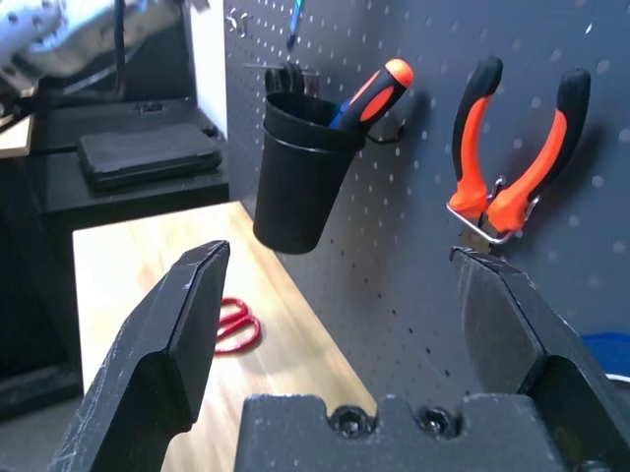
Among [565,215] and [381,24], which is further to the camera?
[381,24]

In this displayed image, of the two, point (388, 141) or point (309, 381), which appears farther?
point (309, 381)

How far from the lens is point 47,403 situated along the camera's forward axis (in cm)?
97.3

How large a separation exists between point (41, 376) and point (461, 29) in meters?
1.24

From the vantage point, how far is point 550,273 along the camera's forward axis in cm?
23.1

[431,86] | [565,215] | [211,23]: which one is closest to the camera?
[565,215]

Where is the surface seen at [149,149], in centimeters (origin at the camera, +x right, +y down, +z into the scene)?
(-41.5, -21.5, 99.9)

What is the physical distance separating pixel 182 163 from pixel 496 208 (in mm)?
905

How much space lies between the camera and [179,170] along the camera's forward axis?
100.7 centimetres

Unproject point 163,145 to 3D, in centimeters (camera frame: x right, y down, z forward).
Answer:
(-38.9, -23.5, 103.1)

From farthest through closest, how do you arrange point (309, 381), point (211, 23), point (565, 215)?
point (211, 23) → point (309, 381) → point (565, 215)

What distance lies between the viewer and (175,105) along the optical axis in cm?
143.9

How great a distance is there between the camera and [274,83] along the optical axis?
0.41 metres

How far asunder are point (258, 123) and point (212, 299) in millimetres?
516

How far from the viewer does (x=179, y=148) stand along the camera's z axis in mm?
1020

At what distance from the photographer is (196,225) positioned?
2.262 ft

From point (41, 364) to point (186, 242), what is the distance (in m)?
0.72

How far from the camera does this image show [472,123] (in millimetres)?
208

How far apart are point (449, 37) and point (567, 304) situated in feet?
0.61

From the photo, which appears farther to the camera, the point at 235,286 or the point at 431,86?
the point at 235,286

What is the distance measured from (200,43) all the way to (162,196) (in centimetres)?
62.5

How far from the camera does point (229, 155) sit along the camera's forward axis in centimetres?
75.8

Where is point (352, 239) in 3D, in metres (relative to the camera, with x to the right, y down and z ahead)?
(0.045, 0.006, 0.420)
